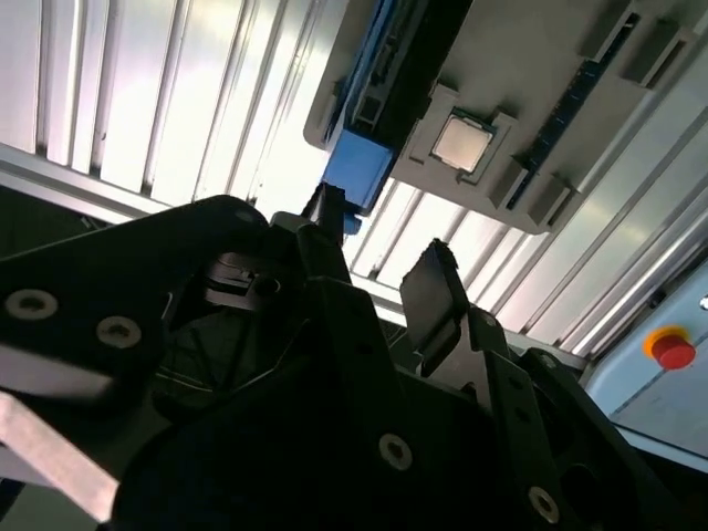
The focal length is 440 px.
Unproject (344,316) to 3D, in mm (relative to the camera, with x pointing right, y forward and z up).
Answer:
(-1, 86, -10)

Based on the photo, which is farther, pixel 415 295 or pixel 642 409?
pixel 642 409

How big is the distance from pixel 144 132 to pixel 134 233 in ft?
0.92

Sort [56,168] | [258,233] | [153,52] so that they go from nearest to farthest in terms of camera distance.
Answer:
[258,233], [153,52], [56,168]

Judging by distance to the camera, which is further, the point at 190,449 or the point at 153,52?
the point at 153,52

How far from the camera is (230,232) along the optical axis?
98mm

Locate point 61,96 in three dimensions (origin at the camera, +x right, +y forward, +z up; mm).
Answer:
(-209, 312, 120)

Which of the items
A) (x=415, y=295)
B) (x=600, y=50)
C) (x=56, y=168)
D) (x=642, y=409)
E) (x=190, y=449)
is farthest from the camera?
(x=642, y=409)

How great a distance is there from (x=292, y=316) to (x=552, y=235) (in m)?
0.32

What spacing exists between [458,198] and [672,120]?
161 millimetres

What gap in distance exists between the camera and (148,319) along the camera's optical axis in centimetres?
6.9

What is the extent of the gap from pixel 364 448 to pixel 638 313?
43.1 cm

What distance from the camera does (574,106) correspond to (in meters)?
0.28

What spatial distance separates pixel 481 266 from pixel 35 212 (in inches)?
53.96

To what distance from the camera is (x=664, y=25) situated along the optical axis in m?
0.27

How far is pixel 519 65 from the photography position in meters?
0.29

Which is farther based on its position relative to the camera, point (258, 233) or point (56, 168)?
point (56, 168)

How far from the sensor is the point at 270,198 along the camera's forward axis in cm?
35.3

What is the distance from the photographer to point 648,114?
313 mm

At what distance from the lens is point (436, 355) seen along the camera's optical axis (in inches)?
4.88

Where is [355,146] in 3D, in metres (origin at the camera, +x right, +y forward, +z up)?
(0.001, 0.166, 0.044)

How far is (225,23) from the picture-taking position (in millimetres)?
286
